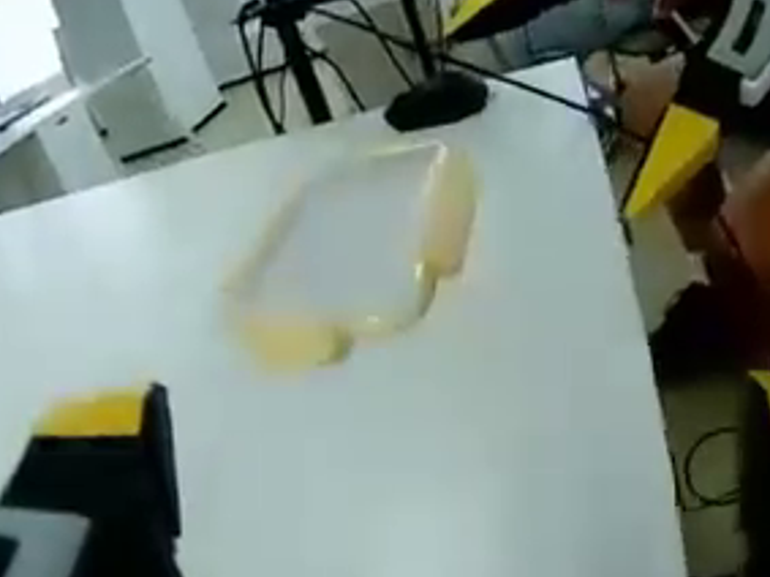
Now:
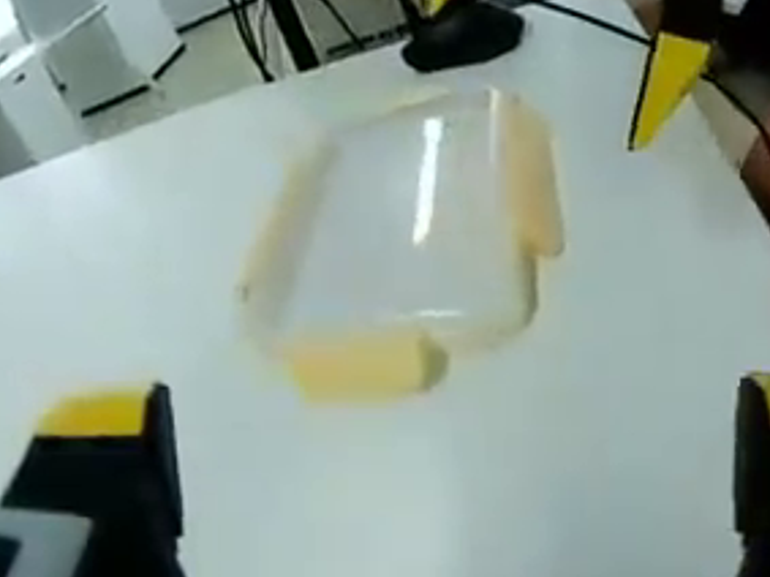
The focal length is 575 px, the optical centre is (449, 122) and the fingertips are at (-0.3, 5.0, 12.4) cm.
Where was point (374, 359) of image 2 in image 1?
[300, 339]
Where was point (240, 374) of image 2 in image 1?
[209, 349]
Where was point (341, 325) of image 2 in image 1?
[288, 315]
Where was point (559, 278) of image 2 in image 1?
[454, 294]
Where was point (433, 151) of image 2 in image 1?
[388, 192]
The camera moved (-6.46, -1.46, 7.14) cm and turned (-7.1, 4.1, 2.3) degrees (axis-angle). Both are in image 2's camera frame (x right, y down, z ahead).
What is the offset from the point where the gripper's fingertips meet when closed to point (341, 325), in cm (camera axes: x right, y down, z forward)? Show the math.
Same point in image 1: (288, 315)
Lens distortion: too large to triangulate
Estimated depth ~ 24.7 cm
Right of the camera ~ -4.9 cm
Down from the camera ~ 9.2 cm
From the fingertips = (right, down, depth) - fingertips = (-4.9, 9.2, 24.7) - (-0.3, 5.0, 12.4) = (-4.6, 4.2, 12.3) cm
If I closed now, would that point be between the fingertips? no
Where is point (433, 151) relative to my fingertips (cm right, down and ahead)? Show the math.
Same point in image 1: (388, 192)
Lens distortion: small
With the camera's turn undone = (388, 192) rotated by (7.1, -4.1, -2.3) degrees = (348, 124)
Parallax in x = 348 - 433 = -85 px
Pixels from centre = 348 - 449 = -101 px
Depth = (focal length * move right - pixels from centre * move ahead) / parallax = (575 * (-6.46) - (-101) * 7.14) / (-85) = (-3714.5 - (-721.14)) / (-85) = -2993.36 / (-85) = 35.2 cm
Right of the camera = (x - centre x) * depth / focal length = (433 - 449) * 35.2 / 575 = -1.0 cm
Down from the camera = (y - centre y) * depth / focal length = (151 - 122) * 35.2 / 575 = 1.8 cm
From the fingertips = (right, down, depth) - fingertips = (-1.0, 1.8, 35.2) - (-0.3, 5.0, 12.4) = (-0.7, -3.2, 22.8) cm
If I closed now, would that point be between the fingertips? no
